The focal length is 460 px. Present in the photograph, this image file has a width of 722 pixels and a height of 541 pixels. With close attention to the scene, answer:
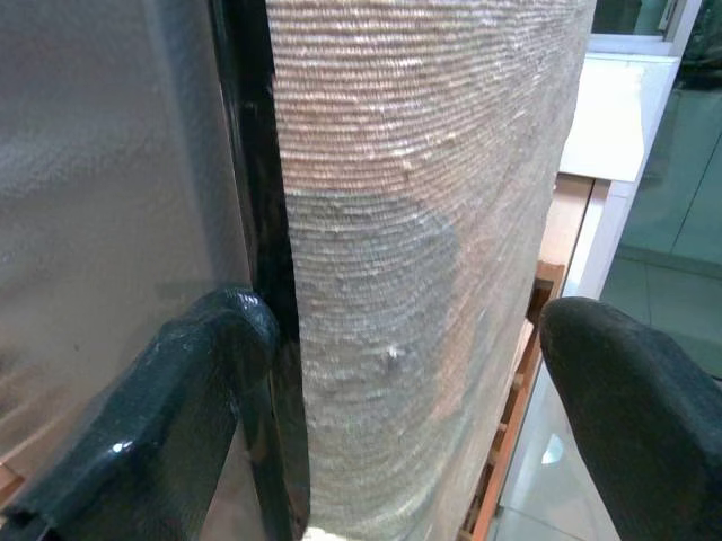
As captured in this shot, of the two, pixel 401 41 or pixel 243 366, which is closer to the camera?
pixel 401 41

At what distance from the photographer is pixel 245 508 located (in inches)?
5.18

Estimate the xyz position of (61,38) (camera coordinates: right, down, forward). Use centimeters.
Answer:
(-4.9, -3.9, 7.6)

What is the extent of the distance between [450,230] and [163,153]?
59 mm

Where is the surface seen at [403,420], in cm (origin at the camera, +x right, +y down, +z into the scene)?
(1.1, 3.8, 11.6)

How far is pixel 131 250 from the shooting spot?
100 millimetres

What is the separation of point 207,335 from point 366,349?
0.107 feet

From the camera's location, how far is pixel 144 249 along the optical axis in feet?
0.32

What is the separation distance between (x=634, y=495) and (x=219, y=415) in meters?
0.07

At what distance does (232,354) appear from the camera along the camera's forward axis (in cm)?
8.7

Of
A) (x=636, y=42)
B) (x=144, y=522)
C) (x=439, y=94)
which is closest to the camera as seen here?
(x=144, y=522)

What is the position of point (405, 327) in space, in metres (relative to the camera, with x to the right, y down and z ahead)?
(0.010, 0.012, 0.099)

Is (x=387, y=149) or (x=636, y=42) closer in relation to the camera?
(x=387, y=149)

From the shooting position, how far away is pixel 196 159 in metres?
0.08

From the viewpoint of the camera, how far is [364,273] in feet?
0.28

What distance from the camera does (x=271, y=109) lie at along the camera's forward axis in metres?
0.07

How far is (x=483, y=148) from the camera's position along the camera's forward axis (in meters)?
0.10

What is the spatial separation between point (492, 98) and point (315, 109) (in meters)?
0.05

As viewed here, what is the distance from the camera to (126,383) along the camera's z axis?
0.212ft

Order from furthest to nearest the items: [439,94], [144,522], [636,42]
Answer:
[636,42]
[439,94]
[144,522]

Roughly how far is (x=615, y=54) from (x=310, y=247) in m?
1.05

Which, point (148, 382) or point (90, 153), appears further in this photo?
point (90, 153)

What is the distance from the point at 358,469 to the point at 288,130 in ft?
0.28
